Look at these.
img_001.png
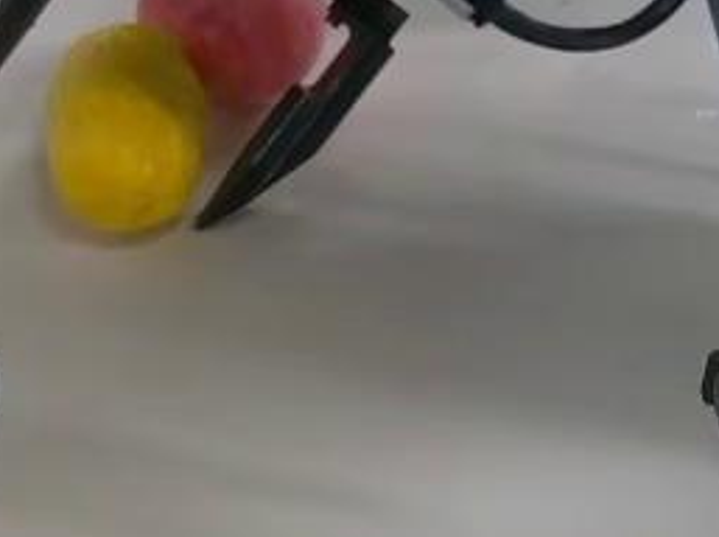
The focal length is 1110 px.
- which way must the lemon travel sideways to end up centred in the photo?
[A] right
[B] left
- A
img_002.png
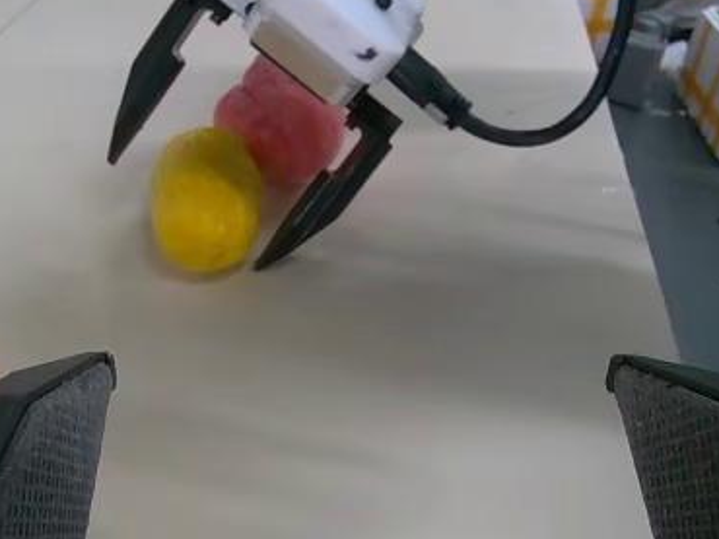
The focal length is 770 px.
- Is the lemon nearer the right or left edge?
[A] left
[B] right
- A
